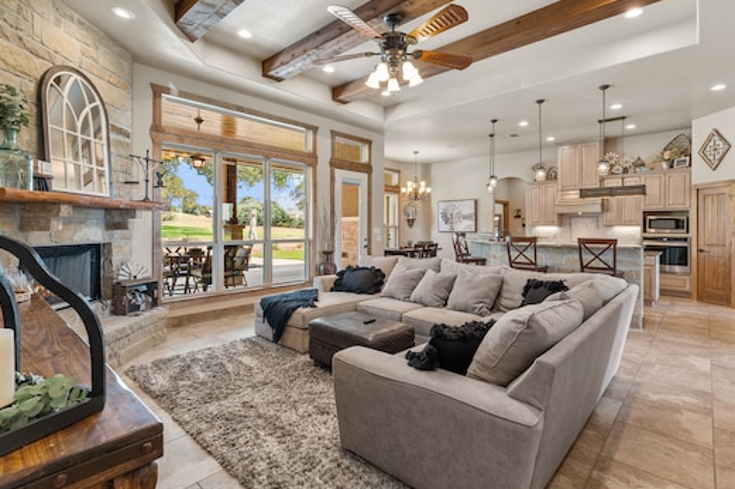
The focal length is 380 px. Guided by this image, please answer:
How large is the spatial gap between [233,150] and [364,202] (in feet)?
8.64

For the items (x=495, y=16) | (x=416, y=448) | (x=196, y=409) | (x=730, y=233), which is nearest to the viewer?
(x=416, y=448)

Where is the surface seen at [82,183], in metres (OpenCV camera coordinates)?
(-2.61, -0.57, 3.56)

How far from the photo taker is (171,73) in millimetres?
4642

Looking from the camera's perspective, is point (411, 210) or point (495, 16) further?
point (411, 210)

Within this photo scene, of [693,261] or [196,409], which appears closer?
[196,409]

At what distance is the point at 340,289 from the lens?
469 cm

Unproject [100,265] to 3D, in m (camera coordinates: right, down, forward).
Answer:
(-2.70, 0.20, 3.97)

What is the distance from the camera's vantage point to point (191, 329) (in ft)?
15.6

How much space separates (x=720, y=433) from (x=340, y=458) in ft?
7.68

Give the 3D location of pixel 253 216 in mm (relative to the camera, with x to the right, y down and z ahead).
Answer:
(-1698, -436, 5721)

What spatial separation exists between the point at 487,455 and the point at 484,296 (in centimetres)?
216

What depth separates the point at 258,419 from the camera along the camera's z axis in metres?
2.56

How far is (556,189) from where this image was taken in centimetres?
802

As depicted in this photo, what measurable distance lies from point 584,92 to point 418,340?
4.09 metres

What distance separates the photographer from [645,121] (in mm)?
6357

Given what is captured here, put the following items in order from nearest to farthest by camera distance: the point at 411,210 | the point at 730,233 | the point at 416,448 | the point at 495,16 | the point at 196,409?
the point at 416,448, the point at 196,409, the point at 495,16, the point at 730,233, the point at 411,210

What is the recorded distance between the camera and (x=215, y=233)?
5.32m

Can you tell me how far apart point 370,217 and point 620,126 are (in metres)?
4.90

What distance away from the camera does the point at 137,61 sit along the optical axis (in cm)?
434

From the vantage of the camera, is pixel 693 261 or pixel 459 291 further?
pixel 693 261

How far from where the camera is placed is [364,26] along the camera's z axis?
2774 mm

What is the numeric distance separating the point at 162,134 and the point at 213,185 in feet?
2.93
